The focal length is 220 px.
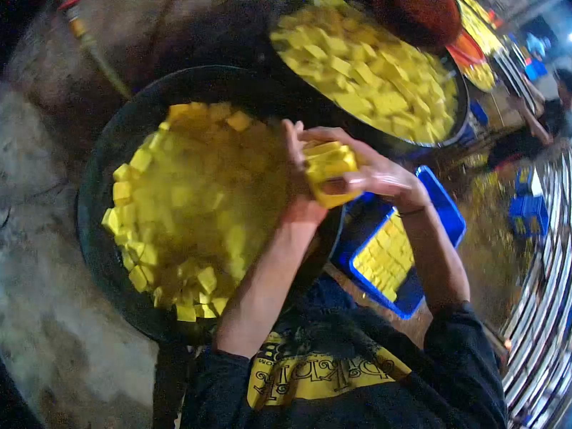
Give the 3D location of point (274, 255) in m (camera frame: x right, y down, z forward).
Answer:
(-0.015, 0.050, 0.272)

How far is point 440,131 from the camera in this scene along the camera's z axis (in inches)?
15.63

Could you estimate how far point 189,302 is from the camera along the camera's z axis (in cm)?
45.2

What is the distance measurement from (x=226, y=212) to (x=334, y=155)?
0.334 meters

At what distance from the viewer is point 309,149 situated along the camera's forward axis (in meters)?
0.263

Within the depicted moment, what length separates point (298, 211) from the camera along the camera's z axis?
0.271 meters

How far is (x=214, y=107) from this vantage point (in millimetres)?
501

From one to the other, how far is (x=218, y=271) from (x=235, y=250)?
6.4 cm

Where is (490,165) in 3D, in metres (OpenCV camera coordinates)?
(2.140, -0.534, 1.537)

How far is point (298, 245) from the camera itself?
28.5 cm

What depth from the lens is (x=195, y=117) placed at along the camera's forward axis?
1.625 feet

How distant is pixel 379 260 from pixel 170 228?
71.6cm

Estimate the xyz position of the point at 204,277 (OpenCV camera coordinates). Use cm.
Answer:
(-18.4, 13.8, 45.7)

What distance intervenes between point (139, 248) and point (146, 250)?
23 mm

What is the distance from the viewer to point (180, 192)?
0.502 m

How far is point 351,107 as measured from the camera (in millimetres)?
391

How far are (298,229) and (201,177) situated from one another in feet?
1.112
